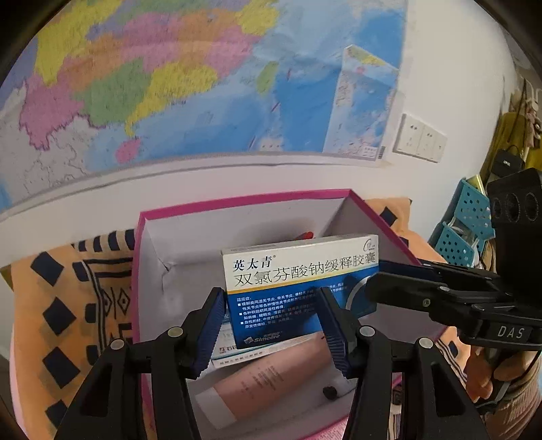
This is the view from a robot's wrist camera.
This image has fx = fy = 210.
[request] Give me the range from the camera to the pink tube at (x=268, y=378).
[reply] 0.172 metres
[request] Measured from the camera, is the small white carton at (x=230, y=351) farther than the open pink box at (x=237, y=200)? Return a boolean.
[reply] False
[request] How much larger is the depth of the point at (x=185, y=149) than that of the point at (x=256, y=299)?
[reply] 0.112 metres
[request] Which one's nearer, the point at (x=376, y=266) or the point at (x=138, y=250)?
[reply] The point at (x=376, y=266)
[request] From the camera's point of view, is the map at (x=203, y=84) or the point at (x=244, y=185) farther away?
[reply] The point at (x=244, y=185)
